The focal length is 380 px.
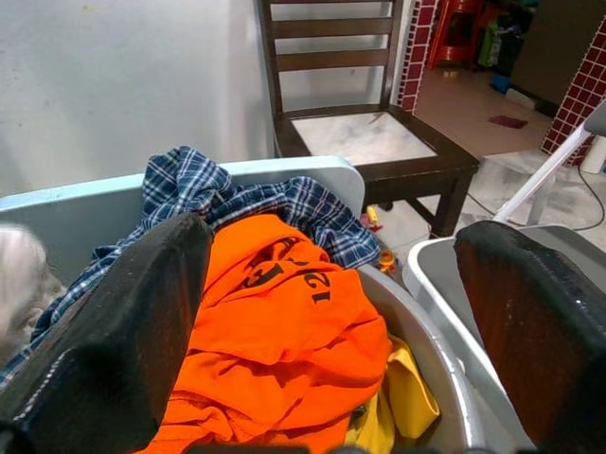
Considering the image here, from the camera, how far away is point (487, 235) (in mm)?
90

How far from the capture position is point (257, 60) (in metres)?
1.026

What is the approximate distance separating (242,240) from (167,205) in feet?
0.252

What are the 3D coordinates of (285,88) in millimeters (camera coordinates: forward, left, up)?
(1088, 55, 379)

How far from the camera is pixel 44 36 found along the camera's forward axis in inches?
34.10

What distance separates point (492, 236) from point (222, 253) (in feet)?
0.645

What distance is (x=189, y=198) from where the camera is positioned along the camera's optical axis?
29.9 centimetres

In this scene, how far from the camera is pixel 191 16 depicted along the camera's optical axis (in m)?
0.927

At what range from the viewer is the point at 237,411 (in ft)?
0.646

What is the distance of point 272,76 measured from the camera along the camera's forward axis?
0.970 metres

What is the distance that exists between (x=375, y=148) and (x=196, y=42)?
52.9cm

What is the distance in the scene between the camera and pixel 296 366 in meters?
0.253

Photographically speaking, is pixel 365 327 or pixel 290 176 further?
pixel 290 176

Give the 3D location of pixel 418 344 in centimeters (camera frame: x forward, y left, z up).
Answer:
(31.9, -9.6, -10.4)

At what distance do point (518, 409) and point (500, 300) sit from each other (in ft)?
0.072

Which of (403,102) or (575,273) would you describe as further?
(403,102)

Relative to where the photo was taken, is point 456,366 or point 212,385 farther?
point 456,366

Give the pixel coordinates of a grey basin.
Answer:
(417, 333)
